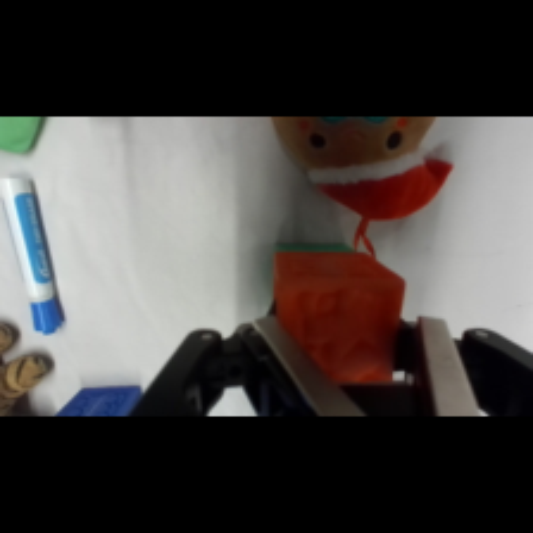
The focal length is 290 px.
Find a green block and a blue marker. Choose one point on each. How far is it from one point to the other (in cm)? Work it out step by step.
Green block: pixel (17, 134), depth ≈ 20.0 cm
Blue marker: pixel (20, 196), depth ≈ 21.0 cm
Difference across the image ≈ 4.1 cm
Depth difference = 21.0 − 20.0 = 1.0 cm
Straight-line distance = √(difference across the image² + depth difference²) = √(4.1² + 1.0²) = 4.2 cm
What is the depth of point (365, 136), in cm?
14.5
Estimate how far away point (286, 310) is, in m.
0.120
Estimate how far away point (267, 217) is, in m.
0.225
